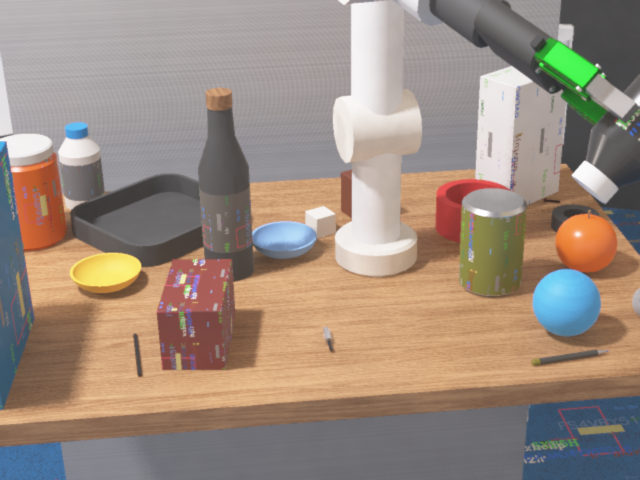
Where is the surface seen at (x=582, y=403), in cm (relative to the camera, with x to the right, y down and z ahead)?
(63.8, 39.7, 266.2)

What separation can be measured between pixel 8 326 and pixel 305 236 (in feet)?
1.379

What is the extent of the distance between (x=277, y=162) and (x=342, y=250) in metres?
0.408

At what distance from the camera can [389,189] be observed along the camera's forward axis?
1300 millimetres

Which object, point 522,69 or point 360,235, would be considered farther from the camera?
point 360,235

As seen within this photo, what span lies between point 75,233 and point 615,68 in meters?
2.423

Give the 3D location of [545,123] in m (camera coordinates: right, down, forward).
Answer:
(0.302, -0.156, 1.467)

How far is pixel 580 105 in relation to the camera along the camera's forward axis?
2.637 ft

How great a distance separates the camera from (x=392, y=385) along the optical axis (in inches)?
44.17

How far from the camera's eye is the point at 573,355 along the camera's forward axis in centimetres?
115.4

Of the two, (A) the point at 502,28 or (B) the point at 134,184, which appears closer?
(A) the point at 502,28

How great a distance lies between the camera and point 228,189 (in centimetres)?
126.9

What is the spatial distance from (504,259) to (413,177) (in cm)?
36.9

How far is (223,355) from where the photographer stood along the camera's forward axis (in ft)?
3.752

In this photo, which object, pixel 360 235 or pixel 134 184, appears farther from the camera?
pixel 134 184

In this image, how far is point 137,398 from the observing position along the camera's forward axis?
3.640 ft

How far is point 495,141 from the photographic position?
1456 mm
